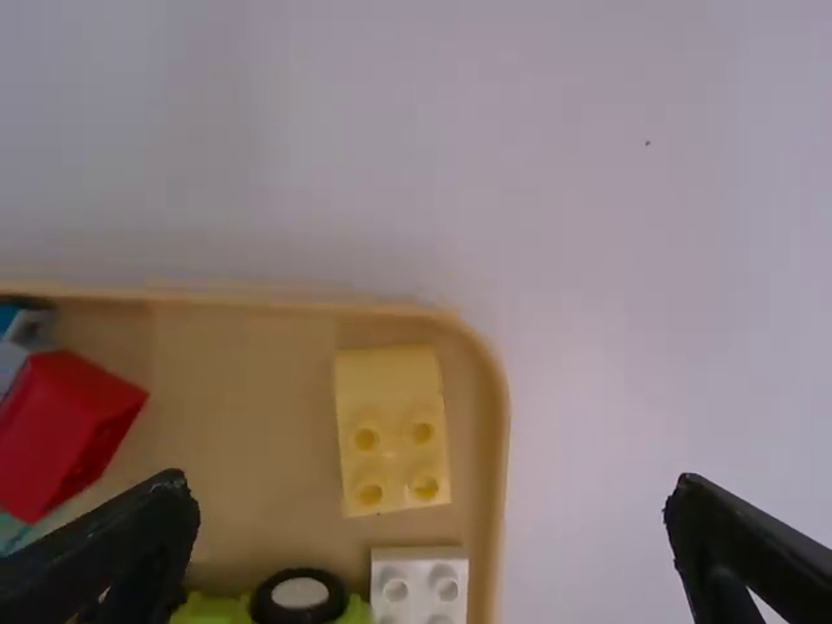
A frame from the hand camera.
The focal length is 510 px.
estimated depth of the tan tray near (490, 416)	17.2 centimetres.
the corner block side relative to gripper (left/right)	Left.
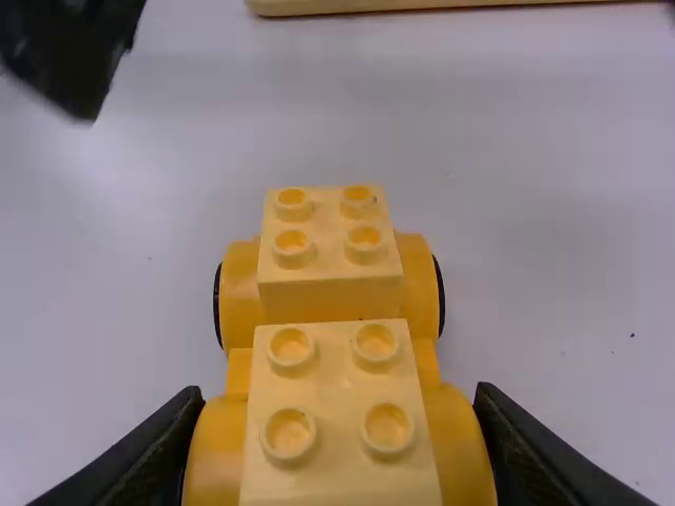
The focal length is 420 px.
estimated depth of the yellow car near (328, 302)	9.7 centimetres.
